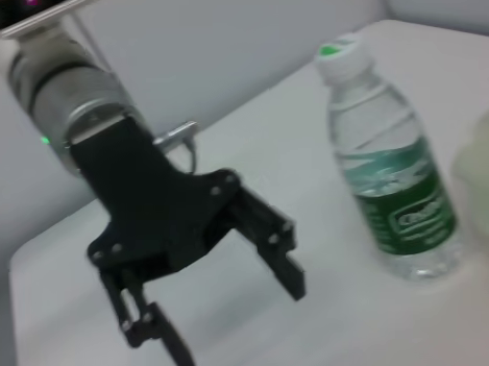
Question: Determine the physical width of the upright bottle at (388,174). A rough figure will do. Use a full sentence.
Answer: The upright bottle at (388,174) measures 6 cm across.

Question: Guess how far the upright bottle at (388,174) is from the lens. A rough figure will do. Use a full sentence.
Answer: The distance from the camera to the upright bottle at (388,174) is 40 cm.

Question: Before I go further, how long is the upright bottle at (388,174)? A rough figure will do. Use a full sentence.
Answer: The longest visible dimension of the upright bottle at (388,174) is 18 cm.

